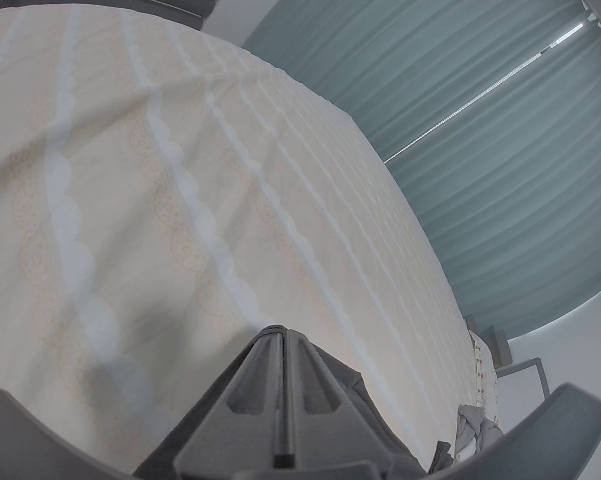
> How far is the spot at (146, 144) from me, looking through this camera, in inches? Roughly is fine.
The depth is 4 inches.
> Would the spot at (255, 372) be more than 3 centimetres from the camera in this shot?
yes
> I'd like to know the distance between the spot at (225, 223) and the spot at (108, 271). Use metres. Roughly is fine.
Around 0.08 metres.
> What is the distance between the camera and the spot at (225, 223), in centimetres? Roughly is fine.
About 14 centimetres.
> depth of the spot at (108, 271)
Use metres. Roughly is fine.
About 0.07 metres.
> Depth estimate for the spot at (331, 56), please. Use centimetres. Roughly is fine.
Roughly 114 centimetres from the viewpoint.
